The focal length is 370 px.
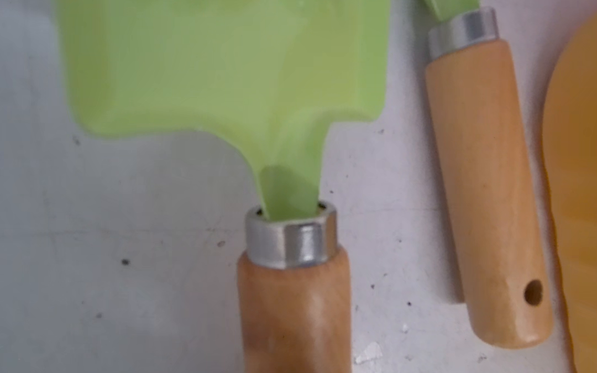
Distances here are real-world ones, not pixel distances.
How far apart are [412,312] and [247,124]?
3.25 inches

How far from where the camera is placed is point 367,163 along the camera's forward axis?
0.11 meters

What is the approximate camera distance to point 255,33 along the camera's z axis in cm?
6.5

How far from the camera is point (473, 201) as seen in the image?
101 millimetres

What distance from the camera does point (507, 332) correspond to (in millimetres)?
105

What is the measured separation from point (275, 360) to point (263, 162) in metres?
0.03

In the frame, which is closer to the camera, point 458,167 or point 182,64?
point 182,64

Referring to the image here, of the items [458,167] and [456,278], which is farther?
[456,278]

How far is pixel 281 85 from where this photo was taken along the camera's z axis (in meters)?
0.07

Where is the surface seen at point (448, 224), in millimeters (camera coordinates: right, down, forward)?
(48, 12, 119)

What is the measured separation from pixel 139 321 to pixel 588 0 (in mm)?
172

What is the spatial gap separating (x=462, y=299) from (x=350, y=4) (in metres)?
0.10

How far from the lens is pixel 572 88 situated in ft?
0.40

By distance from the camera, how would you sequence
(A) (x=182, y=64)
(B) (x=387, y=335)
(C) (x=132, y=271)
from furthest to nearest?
(B) (x=387, y=335) > (C) (x=132, y=271) > (A) (x=182, y=64)

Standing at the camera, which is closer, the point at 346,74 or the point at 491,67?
the point at 346,74

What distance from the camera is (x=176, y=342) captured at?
0.09 m

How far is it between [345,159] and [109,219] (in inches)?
2.39

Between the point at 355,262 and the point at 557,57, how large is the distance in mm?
98

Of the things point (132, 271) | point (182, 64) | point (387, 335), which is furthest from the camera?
point (387, 335)

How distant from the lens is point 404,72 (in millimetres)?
109

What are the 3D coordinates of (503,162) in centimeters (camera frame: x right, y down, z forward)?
(5.4, -0.6, 10.0)

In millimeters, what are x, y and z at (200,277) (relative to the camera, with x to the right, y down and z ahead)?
(-24, 21, 91)

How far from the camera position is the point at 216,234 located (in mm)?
91
